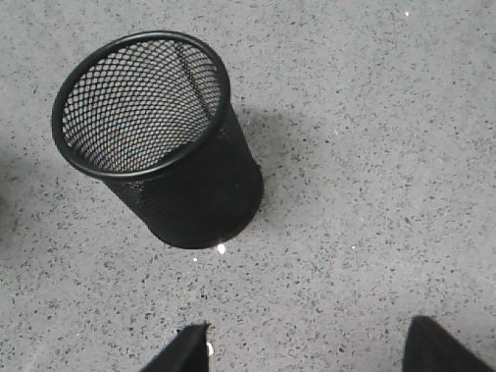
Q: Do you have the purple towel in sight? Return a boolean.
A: False
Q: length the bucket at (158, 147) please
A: 13 cm.
